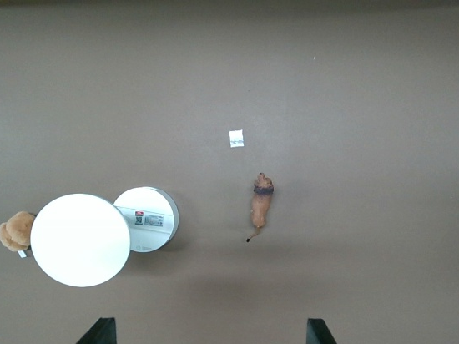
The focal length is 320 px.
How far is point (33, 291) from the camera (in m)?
0.64
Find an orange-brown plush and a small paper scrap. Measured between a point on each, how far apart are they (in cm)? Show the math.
Orange-brown plush: pixel (14, 233), depth ~ 56.9 cm
Small paper scrap: pixel (236, 135), depth ~ 58.0 cm
Difference in the image plane ~ 43.1 cm
Depth difference = 58.0 - 56.9 = 1.1 cm
Straight-line distance = sqrt(difference in the image plane**2 + depth difference**2) = sqrt(43.1**2 + 1.1**2) = 43.1 cm
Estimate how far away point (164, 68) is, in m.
0.57
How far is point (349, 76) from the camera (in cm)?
55.4
